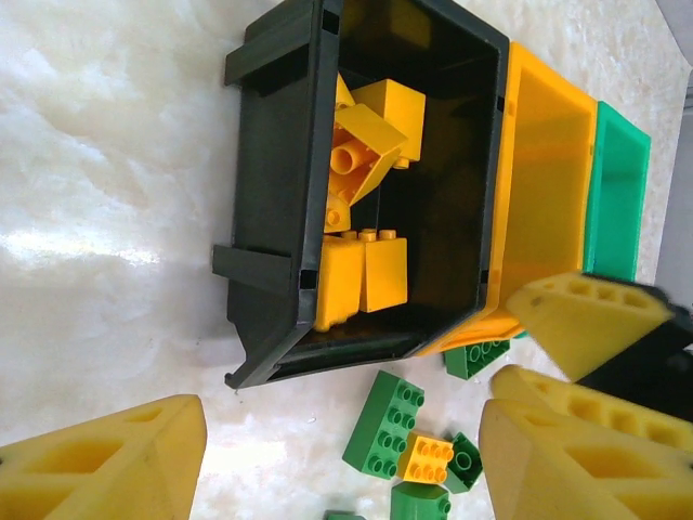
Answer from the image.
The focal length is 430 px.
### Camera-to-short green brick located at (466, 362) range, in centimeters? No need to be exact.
around 32 cm

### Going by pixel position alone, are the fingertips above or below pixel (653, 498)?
above

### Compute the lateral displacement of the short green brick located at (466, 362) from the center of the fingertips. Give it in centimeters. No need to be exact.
right 9 cm

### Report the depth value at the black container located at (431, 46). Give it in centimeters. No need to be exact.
around 21 cm

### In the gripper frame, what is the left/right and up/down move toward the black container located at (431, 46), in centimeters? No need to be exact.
right 4 cm and up 8 cm

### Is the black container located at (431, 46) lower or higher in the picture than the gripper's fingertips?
higher

